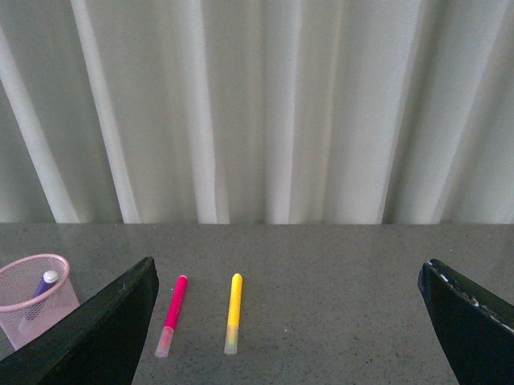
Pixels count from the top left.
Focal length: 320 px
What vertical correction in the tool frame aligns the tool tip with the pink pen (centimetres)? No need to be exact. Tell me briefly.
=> You need 29 cm down.
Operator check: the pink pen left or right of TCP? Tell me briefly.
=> Left!
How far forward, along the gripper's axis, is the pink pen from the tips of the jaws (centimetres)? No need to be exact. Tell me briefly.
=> About 20 cm, forward only.
